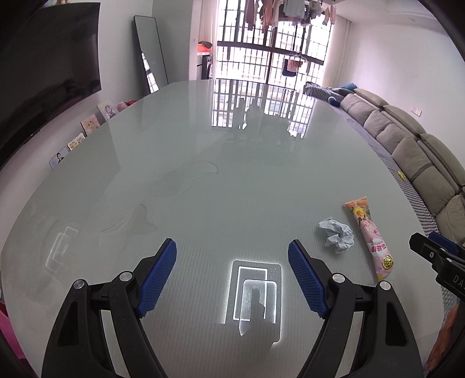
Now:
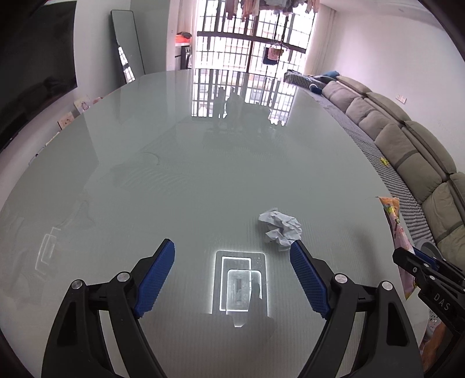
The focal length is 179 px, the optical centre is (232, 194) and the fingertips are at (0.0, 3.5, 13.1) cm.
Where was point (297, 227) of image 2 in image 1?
[350, 233]
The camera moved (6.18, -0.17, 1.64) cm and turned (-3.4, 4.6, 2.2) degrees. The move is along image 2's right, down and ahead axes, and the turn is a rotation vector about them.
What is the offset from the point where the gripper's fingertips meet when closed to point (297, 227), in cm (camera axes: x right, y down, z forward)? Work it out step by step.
Same point in image 1: (350, 233)
Lens distortion: too large to triangulate
Depth ≈ 16.7 cm
Right of the camera ≈ 6.4 cm
Down from the camera ≈ 3.3 cm
From the fingertips = (right, down, depth) - fingertips = (6.4, 3.3, 16.7) - (0.0, 3.5, 13.1) = (6.4, -0.2, 3.6) cm
Between the fingers? no
